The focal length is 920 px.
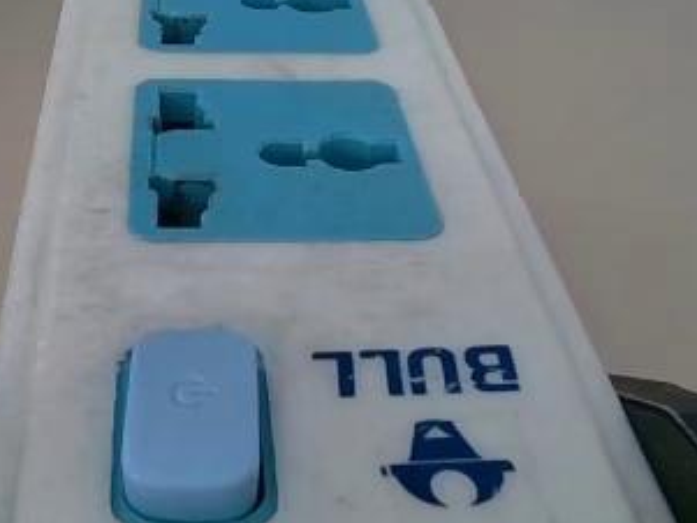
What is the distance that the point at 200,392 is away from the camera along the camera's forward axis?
0.069m

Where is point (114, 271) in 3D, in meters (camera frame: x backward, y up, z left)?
(-0.084, -0.001, 0.022)

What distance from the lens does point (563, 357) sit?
81 millimetres

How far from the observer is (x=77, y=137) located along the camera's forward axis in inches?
4.02

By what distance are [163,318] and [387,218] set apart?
0.027m

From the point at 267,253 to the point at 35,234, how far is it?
2.3 cm

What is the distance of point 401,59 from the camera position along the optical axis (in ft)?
0.406

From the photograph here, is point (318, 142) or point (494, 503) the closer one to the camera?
point (494, 503)

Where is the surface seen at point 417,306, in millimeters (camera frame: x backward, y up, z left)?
(-84, -4, -6)

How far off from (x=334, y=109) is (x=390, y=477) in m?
0.054

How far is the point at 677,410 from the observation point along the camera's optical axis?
7.9 cm

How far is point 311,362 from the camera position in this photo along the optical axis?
0.077 m

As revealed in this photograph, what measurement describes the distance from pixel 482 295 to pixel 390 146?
2.7 centimetres

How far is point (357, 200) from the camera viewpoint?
0.318ft

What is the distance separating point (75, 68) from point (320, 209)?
42 millimetres

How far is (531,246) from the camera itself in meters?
0.094

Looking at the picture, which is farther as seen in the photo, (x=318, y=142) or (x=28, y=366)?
(x=318, y=142)

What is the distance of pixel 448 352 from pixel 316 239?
0.061 ft

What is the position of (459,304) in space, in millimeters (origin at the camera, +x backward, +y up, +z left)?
(-85, -4, -10)

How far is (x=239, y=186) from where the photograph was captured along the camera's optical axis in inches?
3.81
